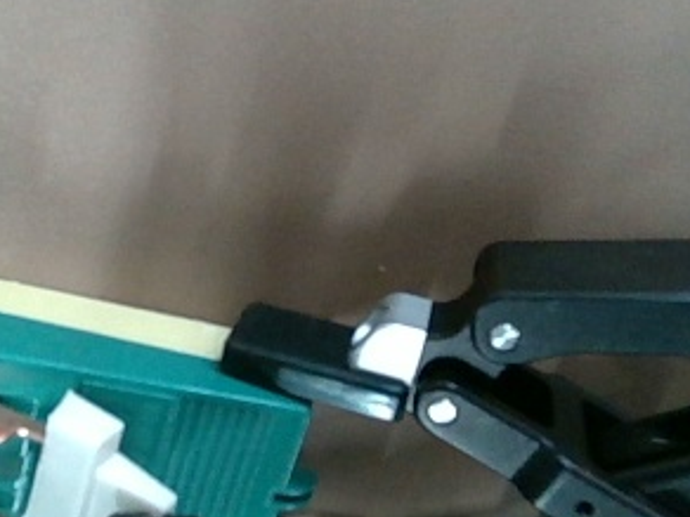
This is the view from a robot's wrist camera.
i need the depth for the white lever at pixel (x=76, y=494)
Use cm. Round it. The depth is 16 centimetres.
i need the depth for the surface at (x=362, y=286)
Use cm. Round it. The depth is 20 centimetres.
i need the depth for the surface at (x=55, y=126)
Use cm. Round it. The depth is 18 centimetres.
